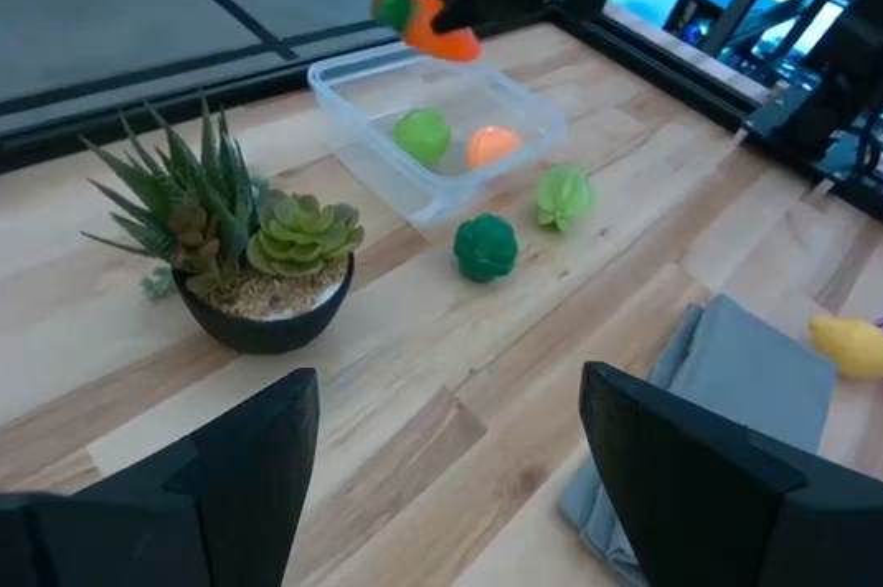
Down or up in the picture: which way must the round green fruit near (420, 132) go to end up at the potted plant?
Options: up | down
Answer: down
Getting the round green fruit near (420, 132) to the potted plant means moving it which way on screen, right or left?
Options: left | right
Answer: left
Imagine the robot picked up the round green fruit near (420, 132) and placed it at the potted plant. Would it have moved the object closer to the camera or farther from the camera?
Options: farther | closer
Answer: closer
